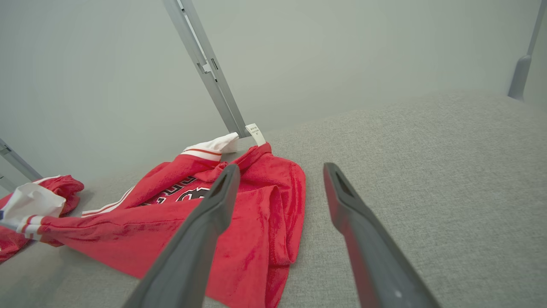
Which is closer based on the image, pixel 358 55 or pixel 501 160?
pixel 501 160

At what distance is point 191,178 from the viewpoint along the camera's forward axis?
0.360 meters

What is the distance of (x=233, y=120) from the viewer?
0.798m

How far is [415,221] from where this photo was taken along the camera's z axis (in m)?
0.200

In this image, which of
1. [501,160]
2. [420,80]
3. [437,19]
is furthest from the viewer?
[420,80]

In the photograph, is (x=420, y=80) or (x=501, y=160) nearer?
(x=501, y=160)

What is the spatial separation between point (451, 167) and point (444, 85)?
61.6 centimetres

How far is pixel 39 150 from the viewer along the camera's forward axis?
2.997ft

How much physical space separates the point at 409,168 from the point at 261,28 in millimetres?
568

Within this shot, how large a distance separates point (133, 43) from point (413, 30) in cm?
85.1

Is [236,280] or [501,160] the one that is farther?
[501,160]

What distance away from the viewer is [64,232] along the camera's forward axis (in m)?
0.241

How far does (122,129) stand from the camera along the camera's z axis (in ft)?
2.743

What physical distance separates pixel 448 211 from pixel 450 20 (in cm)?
66.4

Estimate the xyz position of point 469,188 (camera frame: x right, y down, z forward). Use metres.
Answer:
(0.200, 0.035, 0.209)

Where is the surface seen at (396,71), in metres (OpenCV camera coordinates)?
(0.392, -0.260, 0.662)

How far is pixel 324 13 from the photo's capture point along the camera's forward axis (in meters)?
0.586

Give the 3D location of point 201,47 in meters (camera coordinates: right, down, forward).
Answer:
(-0.227, -0.334, 0.656)

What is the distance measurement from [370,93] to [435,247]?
629 mm

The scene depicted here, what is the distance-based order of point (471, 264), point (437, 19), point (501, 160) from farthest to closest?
point (437, 19)
point (501, 160)
point (471, 264)

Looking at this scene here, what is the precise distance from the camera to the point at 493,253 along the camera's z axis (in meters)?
0.160

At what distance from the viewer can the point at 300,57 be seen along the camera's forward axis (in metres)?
0.655

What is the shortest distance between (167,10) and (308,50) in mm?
430
